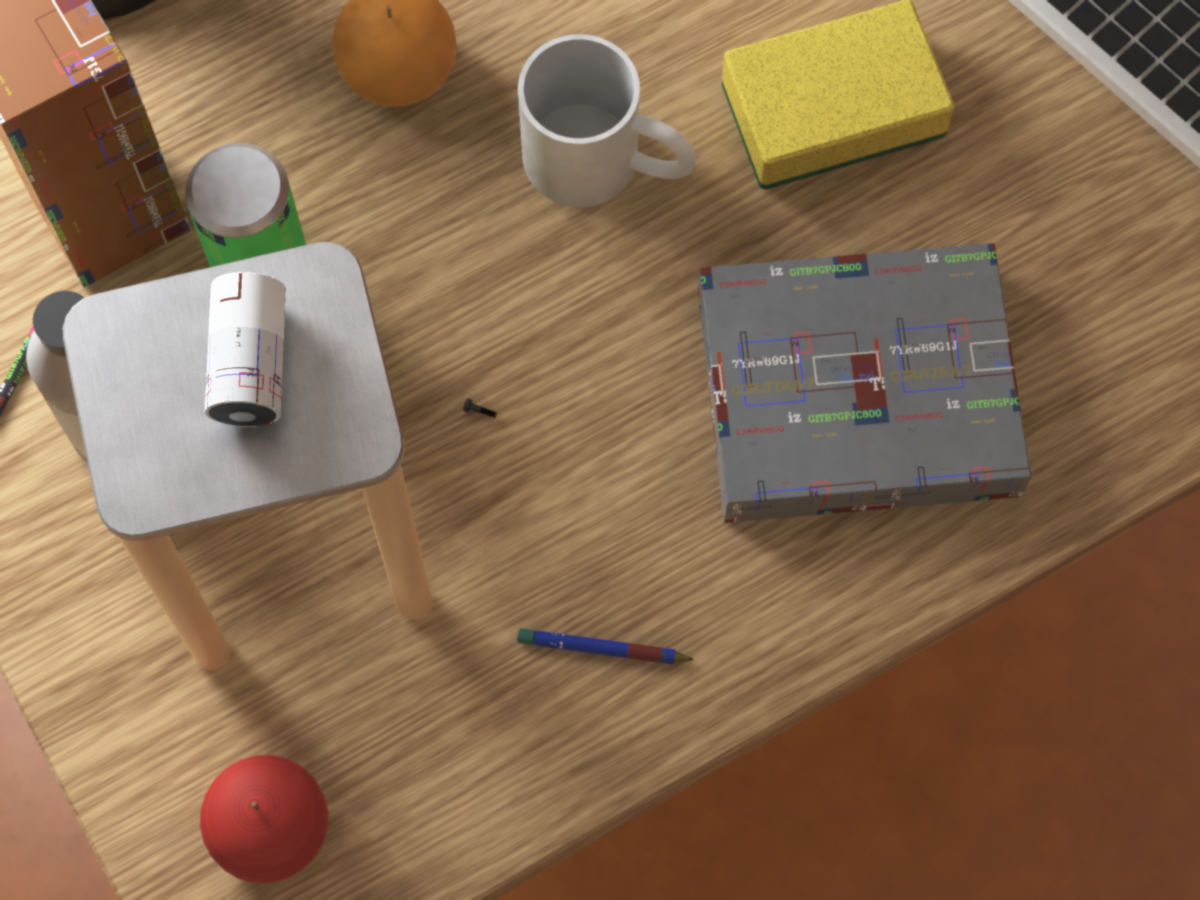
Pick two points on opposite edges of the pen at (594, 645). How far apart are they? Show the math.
Physical span ≈ 9.4 cm
Opposite edges: (518, 635), (693, 659)
Span in pixels = √((693 - 518)² + (659 - 635)²) = 177 px
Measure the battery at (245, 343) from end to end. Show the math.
Physical span ≈ 6.7 cm
Opposite edges: (242, 426), (248, 273)
Span in pixels = √((248 - 242)² + (426 - 273)²) = 153 px
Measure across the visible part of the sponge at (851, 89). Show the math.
Physical span ≈ 11.8 cm
Opposite edges: (736, 123), (937, 64)
Span in pixels = √((937 - 736)² + (123 - 64)²) = 209 px
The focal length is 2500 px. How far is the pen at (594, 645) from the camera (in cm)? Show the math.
Distance from the camera = focal length × physical span / span in pixels = 2500 × 9.4 / 177 = 132.8 cm
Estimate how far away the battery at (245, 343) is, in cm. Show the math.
Distance from the camera = focal length × physical span / span in pixels = 2500 × 6.7 / 153 = 109.5 cm
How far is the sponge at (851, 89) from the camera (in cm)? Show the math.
Distance from the camera = focal length × physical span / span in pixels = 2500 × 11.8 / 209 = 141.1 cm
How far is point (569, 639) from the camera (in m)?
1.323
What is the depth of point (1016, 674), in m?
2.289
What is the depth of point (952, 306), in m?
1.357
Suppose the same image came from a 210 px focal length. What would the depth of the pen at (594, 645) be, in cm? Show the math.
Distance from the camera = focal length × physical span / span in pixels = 210 × 9.4 / 177 = 11.2 cm
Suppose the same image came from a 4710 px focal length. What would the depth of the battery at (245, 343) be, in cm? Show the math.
Distance from the camera = focal length × physical span / span in pixels = 4710 × 6.7 / 153 = 206.3 cm
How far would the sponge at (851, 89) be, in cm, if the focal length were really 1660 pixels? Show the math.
Distance from the camera = focal length × physical span / span in pixels = 1660 × 11.8 / 209 = 93.7 cm
